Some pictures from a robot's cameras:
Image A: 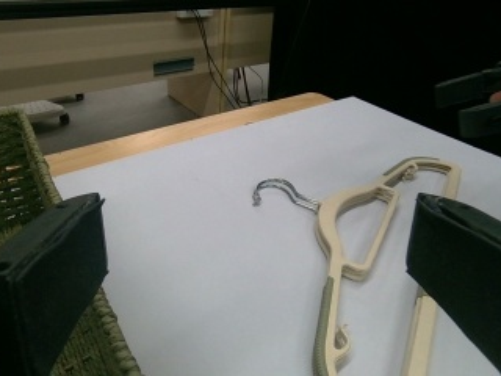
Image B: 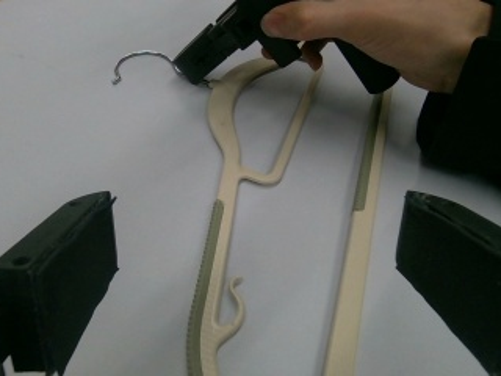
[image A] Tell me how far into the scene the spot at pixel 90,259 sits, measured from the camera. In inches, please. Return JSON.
{"answer_in": 3.1}
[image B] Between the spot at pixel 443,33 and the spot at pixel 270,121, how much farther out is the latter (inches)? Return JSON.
{"answer_in": 1.7}
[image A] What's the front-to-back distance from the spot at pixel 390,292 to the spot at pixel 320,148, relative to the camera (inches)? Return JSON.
{"answer_in": 8.4}
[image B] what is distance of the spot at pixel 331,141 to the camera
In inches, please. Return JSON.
{"answer_in": 9.1}
